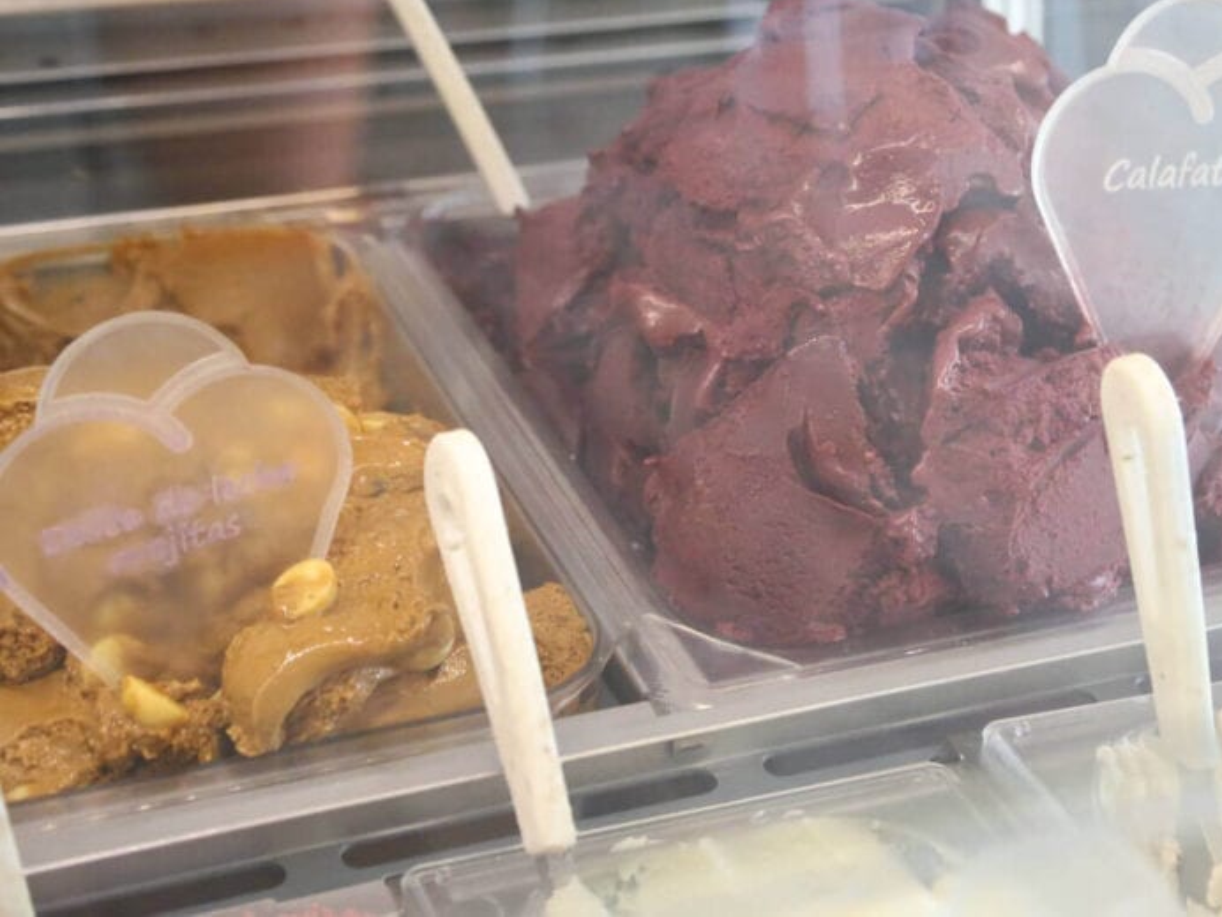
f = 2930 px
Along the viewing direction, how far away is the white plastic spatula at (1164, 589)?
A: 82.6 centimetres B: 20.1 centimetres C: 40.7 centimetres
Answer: A
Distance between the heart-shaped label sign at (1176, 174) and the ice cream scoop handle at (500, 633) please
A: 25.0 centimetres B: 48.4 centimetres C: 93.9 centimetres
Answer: A
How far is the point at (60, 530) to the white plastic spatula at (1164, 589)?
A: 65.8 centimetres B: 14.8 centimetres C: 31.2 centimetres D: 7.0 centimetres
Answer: C
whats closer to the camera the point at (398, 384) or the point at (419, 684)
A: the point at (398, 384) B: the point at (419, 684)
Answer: B
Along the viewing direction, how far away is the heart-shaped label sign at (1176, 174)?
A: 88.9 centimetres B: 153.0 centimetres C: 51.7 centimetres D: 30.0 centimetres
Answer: A
